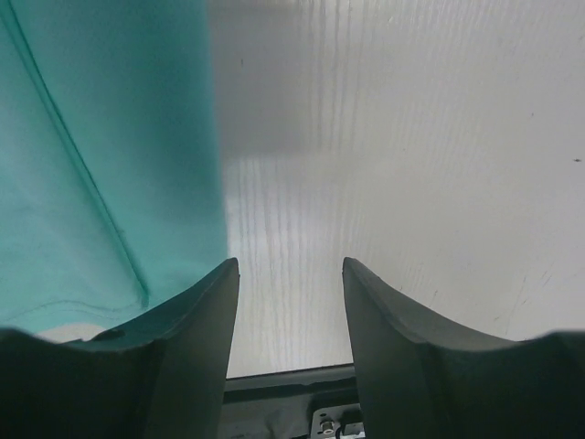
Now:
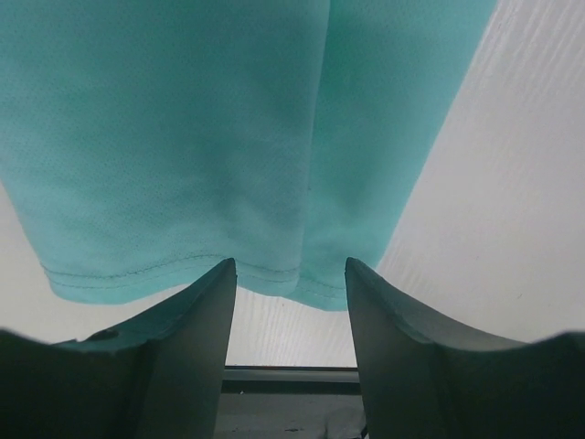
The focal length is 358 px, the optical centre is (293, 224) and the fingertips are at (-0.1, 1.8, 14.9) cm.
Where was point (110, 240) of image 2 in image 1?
out of view
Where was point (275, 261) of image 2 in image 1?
[111, 302]
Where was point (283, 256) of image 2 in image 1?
[116, 297]
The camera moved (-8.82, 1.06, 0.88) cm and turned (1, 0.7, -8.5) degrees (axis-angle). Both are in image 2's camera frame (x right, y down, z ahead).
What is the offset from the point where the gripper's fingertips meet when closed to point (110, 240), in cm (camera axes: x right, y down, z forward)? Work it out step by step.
Match in image 1: out of view, so can't triangulate
Estimated depth ≈ 14.7 cm
Right of the camera = (x - centre x) * depth / focal length = (110 - 293) * 14.7 / 358 = -7.5 cm
Down from the camera = (y - centre y) * depth / focal length = (240 - 224) * 14.7 / 358 = 0.7 cm
From the fingertips = (right, down, depth) - fingertips = (-7.5, 0.7, 14.7) - (-0.1, 1.8, 14.9) = (-7.4, -1.1, -0.2) cm
Between the fingers? no
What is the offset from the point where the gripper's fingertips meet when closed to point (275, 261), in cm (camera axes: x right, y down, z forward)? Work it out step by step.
Match in image 1: (111, 302)
Lens distortion: small
Without the rotation = (111, 302) rotated by (-1, -0.7, 8.5) degrees = (95, 281)
Shift in x = 95 - 275 = -180 px
Pixels from centre = 95 - 293 = -198 px
Depth = (focal length * move right - pixels from centre * move ahead) / shift = (358 * (-8.82) - (-198) * 0.88) / (-180) = (-3157.56 - (-174.24)) / (-180) = -2983.32 / (-180) = 16.6 cm
Right of the camera = (x - centre x) * depth / focal length = (275 - 293) * 16.6 / 358 = -0.8 cm
Down from the camera = (y - centre y) * depth / focal length = (261 - 224) * 16.6 / 358 = 1.7 cm
From the fingertips = (right, down, depth) - fingertips = (-0.8, 1.7, 16.6) - (-0.1, 1.8, 14.9) = (-0.7, -0.1, 1.7) cm
Between the fingers? maybe
